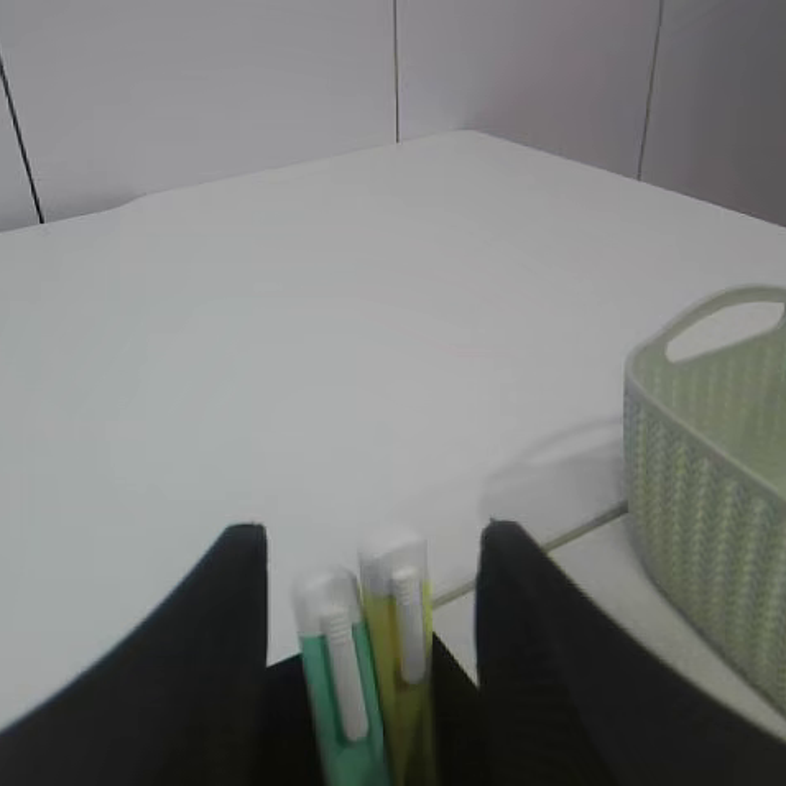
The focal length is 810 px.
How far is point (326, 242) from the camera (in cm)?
68.5
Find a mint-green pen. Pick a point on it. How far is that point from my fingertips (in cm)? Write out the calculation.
Where the fingertips would meet: pixel (373, 580), depth ≈ 12.0 cm
Mint-green pen: pixel (326, 599), depth ≈ 17.7 cm
Ahead = object depth - fingertip depth = 17.7 - 12.0 = 5.7 cm
Right of the fingertips ≈ -0.9 cm
Down from the fingertips ≈ 1.9 cm
Total distance = √(ahead² + right² + down²) = √(5.7² + (-0.9)² + 1.9²) = 6.1 cm
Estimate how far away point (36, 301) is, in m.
0.610
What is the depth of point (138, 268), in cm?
65.4
